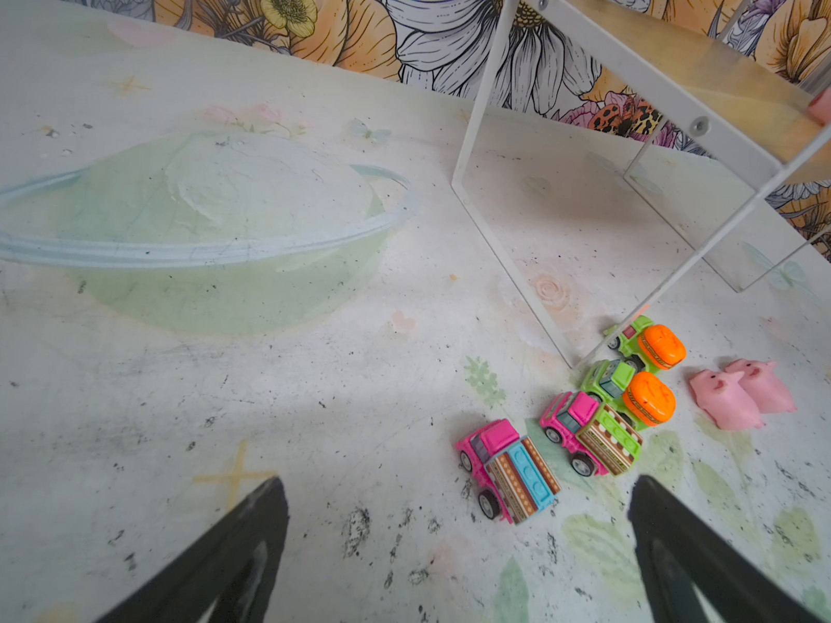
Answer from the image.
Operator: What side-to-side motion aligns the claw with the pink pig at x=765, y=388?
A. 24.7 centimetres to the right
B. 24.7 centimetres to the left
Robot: A
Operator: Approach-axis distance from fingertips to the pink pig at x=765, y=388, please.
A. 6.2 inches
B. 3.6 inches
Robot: A
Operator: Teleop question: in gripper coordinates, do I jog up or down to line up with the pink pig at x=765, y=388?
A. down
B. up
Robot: A
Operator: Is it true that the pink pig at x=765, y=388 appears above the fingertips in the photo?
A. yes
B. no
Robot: A
